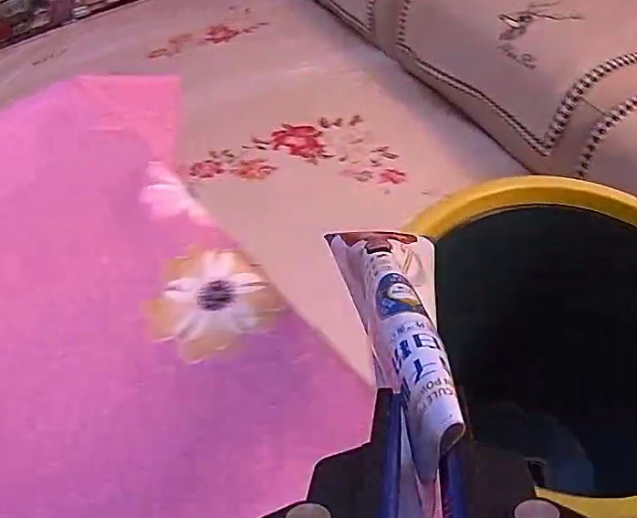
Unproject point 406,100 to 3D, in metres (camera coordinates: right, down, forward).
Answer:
(0.212, -0.397, 1.350)

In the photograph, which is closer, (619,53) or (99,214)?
(99,214)

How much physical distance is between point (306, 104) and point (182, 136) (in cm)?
31.4

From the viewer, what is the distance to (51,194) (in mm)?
321

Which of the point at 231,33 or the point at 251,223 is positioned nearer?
the point at 251,223

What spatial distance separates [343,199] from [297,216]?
0.322 ft

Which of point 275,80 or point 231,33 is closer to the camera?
point 275,80

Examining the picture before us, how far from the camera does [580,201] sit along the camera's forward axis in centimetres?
36.8

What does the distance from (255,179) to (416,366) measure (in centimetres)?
108.5

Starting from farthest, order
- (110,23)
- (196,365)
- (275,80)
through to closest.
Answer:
1. (110,23)
2. (275,80)
3. (196,365)

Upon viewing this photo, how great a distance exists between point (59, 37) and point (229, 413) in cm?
217.4

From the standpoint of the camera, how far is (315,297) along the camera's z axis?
929 millimetres

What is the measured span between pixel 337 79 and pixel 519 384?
3.696 feet

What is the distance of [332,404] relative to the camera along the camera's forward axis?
0.719ft

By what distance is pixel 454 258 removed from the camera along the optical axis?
1.221 feet

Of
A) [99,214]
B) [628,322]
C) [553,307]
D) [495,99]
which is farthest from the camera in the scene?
[495,99]

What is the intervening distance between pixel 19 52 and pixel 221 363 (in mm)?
2202

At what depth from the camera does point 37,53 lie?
72.94 inches

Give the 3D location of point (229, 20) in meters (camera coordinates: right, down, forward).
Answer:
(-0.330, -0.818, 1.811)

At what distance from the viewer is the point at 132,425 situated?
0.714 feet

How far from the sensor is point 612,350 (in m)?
0.405

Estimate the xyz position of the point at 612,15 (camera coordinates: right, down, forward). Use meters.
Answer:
(0.626, -0.546, 1.029)

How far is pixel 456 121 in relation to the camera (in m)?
1.272
